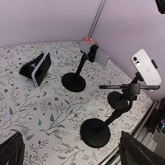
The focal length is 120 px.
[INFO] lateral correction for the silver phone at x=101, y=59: right
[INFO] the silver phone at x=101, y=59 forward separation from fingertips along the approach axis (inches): 16.2
